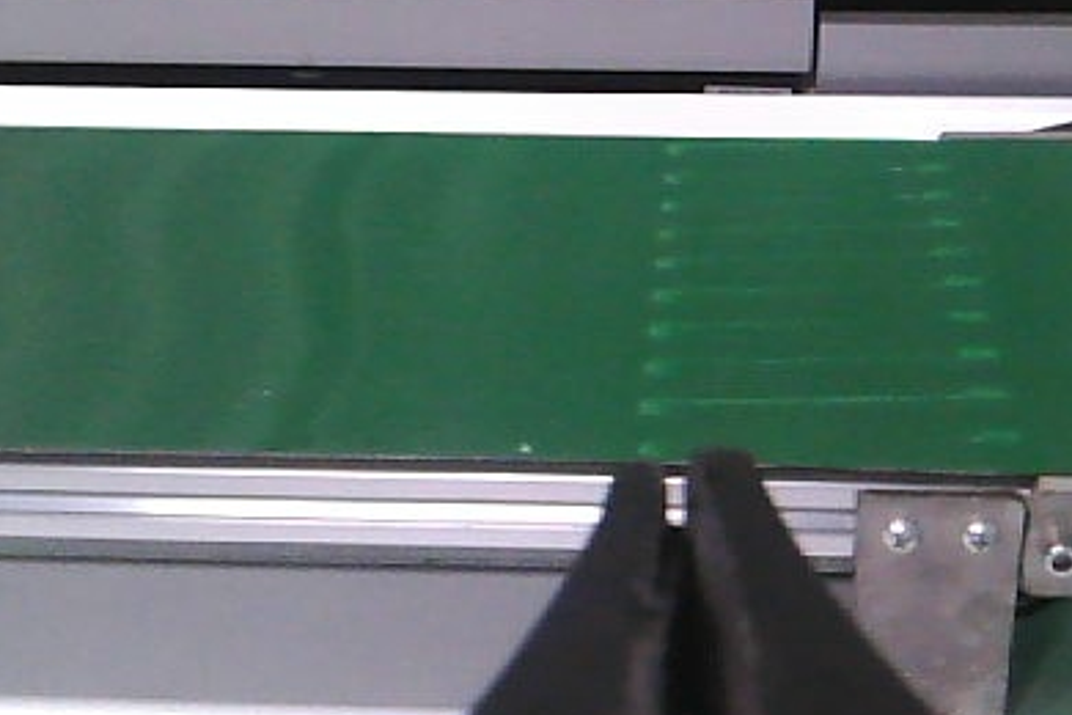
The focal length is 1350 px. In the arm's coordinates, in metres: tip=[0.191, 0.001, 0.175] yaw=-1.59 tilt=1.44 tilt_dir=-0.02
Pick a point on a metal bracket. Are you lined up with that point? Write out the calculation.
Metal bracket: at (935, 554)
Where the gripper would land if lowered vertically: below the picture
Error right in the picture ≈ 0.045 m
Error up in the picture ≈ 0.123 m
Picture right, in the arm's axes = (cos(yaw), sin(yaw)) = (cos(-1.59), sin(-1.59)) = (-0.019, -1.000)
Picture up, in the arm's axes = (-sin(yaw), cos(yaw)) = (1.000, -0.019)
Move = error right × picture right + error up × picture up = 0.045 × (-0.019, -1.000) + 0.123 × (1.000, -0.019) = (0.122, -0.047) m
Target = tip + move = (0.191, 0.001) + (0.122, -0.047) = (0.313, -0.046) m
Distance to move = √(0.122² + (-0.047)²) = 0.131 m
Lined up (within 0.02 m)? 0.131 ≥ 0.02, so no
